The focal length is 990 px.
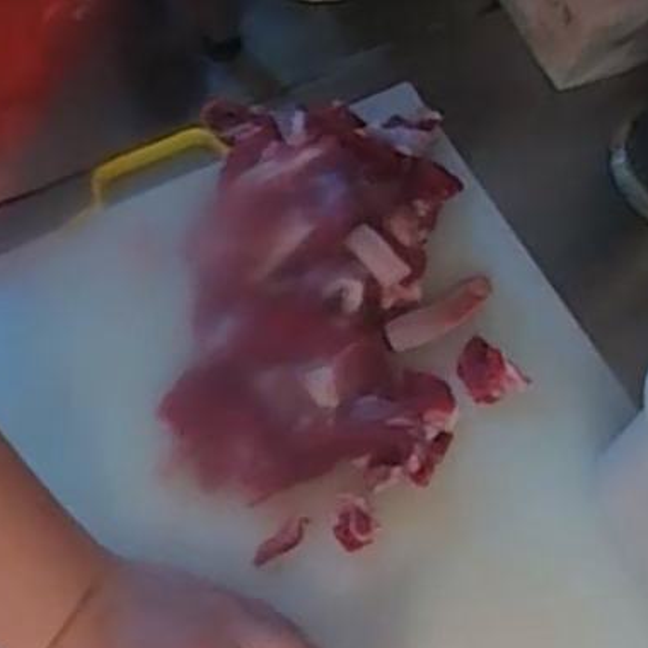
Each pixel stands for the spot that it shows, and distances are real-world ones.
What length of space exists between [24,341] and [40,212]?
97 mm

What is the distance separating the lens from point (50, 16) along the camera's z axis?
2.015 ft

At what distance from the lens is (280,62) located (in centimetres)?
63.8

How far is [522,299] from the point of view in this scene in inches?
22.13

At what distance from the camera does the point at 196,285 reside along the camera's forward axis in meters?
0.551

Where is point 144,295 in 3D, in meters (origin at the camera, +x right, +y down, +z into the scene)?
(-0.102, -0.016, 0.552)

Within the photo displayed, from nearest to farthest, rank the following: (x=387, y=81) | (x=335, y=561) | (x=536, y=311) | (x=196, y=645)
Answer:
(x=196, y=645) → (x=335, y=561) → (x=536, y=311) → (x=387, y=81)

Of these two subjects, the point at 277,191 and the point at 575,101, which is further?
the point at 575,101

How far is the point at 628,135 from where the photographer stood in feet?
2.046

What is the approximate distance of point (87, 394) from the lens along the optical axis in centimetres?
52.2

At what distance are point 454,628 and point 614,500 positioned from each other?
99mm

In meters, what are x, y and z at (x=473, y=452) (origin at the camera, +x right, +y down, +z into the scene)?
(0.077, 0.067, 0.525)

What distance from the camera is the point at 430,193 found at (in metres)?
0.565

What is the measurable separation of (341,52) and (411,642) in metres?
0.370

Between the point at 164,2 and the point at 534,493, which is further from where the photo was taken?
the point at 164,2

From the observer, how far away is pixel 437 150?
1.915 ft

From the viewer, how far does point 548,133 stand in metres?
0.651

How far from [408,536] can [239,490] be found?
8.8cm

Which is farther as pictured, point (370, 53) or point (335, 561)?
point (370, 53)

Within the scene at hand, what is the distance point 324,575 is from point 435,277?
173mm

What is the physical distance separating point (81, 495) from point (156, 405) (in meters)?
0.060

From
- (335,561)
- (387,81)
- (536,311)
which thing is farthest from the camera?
(387,81)

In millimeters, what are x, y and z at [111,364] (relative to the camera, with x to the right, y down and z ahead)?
(-115, 21, 530)
